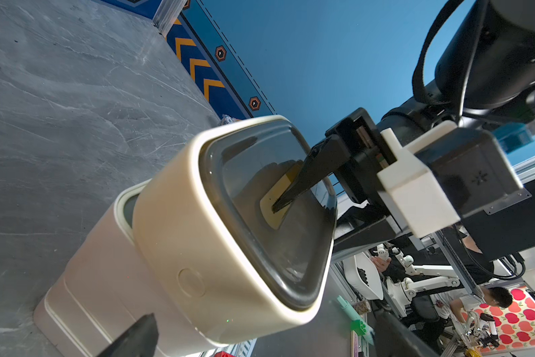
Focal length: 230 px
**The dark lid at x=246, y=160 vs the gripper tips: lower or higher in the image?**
higher

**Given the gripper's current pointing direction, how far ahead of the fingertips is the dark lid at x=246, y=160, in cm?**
7.9 cm

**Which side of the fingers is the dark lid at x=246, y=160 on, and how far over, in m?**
0.014 m left

